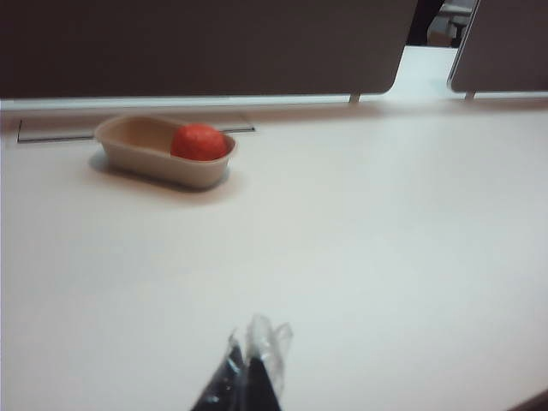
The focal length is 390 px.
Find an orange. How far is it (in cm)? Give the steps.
Pixel: (199, 142)
Edges: (171, 142), (227, 142)
Span in pixels = 227 - 171 = 56 px
True span ~ 7.2 cm
Depth = focal length * true span / span in pixels = 390 * 7.2 / 56 = 50.1 cm
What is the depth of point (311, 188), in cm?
55.3
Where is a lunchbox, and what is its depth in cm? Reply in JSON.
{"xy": [128, 147], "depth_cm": 49.1}
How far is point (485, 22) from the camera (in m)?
0.97
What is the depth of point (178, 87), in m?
0.73
